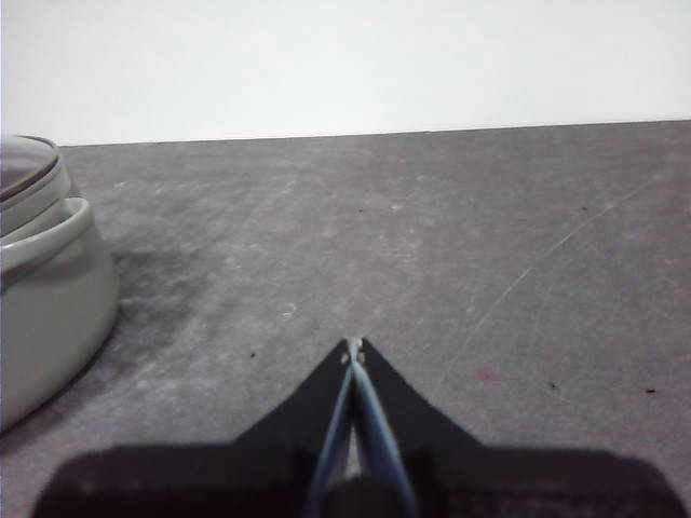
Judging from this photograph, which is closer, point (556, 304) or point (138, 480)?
point (138, 480)

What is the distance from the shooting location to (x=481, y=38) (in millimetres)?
683

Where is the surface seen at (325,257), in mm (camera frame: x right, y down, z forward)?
(-27, 0, 451)

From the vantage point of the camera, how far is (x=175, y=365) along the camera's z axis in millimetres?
341

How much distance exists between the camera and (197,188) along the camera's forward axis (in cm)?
64.1

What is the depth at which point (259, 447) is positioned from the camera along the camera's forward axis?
0.059 m

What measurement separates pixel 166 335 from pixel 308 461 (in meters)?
0.334

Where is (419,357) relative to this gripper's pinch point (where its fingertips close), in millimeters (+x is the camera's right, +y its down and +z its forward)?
(43, 40, 188)

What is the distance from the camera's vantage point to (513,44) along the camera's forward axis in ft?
2.223

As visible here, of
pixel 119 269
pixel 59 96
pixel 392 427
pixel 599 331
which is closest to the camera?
pixel 392 427

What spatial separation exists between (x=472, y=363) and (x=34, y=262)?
10.31 inches

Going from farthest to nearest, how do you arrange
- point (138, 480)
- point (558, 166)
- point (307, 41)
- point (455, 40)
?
point (307, 41) > point (455, 40) > point (558, 166) > point (138, 480)

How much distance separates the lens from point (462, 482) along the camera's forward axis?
0.053 meters

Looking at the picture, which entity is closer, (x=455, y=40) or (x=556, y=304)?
(x=556, y=304)

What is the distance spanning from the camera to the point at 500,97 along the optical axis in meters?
0.715

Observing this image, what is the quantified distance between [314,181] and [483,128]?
0.291m

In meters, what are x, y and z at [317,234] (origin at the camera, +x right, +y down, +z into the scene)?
(-0.037, -0.023, 0.492)

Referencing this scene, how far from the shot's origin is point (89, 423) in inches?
11.90

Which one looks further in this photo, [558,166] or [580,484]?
[558,166]

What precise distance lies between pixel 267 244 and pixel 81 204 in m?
0.207

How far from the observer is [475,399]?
0.939ft

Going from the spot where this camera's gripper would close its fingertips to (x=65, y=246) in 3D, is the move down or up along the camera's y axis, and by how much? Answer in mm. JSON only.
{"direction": "up", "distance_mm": 32}

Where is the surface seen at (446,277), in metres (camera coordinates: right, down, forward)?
(0.076, 0.017, 0.399)

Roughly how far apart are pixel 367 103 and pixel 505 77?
0.207m

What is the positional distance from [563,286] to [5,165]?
1.400ft

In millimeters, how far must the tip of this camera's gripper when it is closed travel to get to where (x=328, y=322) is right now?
233

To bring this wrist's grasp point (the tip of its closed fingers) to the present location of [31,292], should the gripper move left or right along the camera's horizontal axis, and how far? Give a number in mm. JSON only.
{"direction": "left", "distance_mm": 182}
